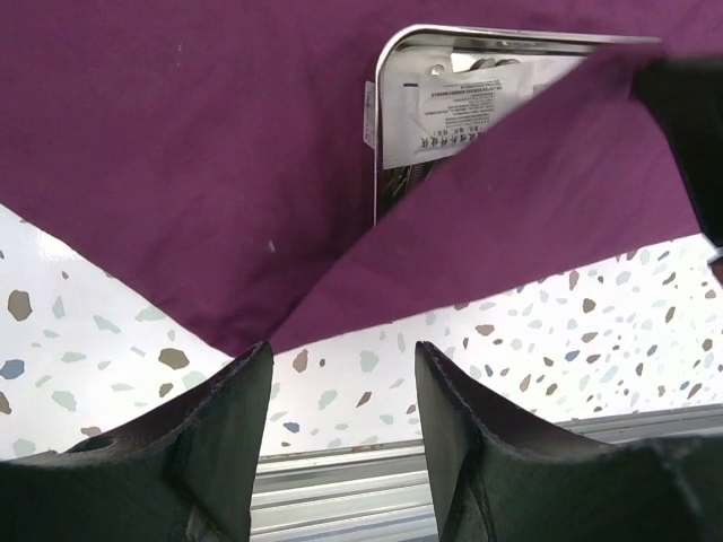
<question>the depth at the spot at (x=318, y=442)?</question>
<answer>~0.383 m</answer>
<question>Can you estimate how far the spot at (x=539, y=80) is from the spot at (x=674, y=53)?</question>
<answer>~0.147 m</answer>
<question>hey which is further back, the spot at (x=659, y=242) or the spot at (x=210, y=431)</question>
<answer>the spot at (x=659, y=242)</answer>
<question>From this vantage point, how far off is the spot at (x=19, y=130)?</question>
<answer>~0.240 m</answer>
